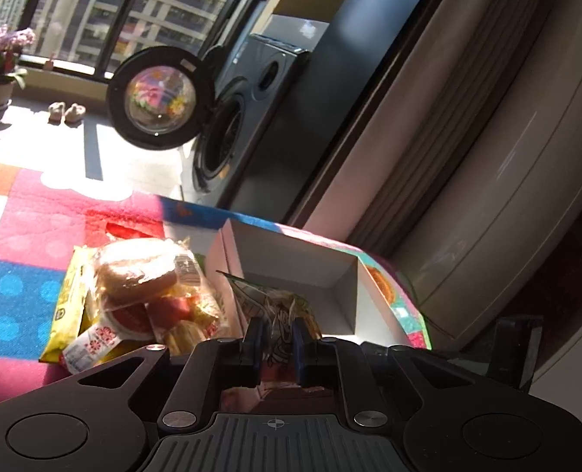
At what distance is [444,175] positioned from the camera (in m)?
0.772

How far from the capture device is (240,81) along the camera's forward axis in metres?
1.194

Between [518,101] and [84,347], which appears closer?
[84,347]

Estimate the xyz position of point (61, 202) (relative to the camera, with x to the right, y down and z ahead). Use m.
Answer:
(-0.257, -0.040, 0.299)

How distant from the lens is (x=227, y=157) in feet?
3.777

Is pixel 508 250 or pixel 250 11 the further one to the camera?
pixel 250 11

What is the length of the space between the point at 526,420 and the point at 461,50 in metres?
0.706

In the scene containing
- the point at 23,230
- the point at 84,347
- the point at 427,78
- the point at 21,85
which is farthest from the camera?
the point at 21,85

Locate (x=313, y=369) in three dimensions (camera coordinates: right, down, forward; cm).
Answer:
(0.7, 4.2, 9.6)

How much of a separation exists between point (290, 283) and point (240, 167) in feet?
2.362

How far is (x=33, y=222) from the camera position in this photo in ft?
0.838

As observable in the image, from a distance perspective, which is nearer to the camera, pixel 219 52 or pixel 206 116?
pixel 206 116

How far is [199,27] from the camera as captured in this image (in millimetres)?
1878

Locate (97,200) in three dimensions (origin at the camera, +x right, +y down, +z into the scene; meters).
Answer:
(-0.229, -0.045, 0.337)

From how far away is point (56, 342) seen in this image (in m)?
0.175

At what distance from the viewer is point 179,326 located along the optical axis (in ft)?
0.781

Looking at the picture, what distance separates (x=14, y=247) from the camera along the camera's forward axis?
0.221 metres

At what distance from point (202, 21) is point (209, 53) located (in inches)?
16.73

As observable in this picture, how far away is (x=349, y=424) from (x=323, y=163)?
708 mm

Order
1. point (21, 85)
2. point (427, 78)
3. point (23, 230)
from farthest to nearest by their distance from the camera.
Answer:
point (21, 85) > point (427, 78) > point (23, 230)

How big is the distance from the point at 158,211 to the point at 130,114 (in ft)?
3.815

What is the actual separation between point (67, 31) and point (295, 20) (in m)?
1.653

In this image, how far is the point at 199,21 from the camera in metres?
1.851
